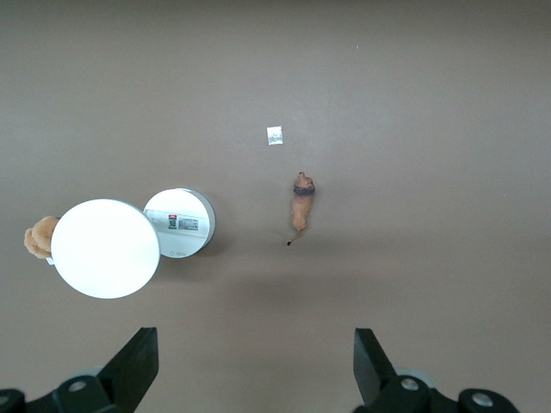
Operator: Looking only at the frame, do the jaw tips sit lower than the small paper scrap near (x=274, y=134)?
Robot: Yes.
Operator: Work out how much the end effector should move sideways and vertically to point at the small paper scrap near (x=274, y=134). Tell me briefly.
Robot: The move is 3mm right and 153mm up.
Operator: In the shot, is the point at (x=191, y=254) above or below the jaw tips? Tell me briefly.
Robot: The point at (x=191, y=254) appears above the jaw tips in the shot.
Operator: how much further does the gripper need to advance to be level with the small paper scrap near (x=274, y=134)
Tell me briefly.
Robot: 408mm forward.
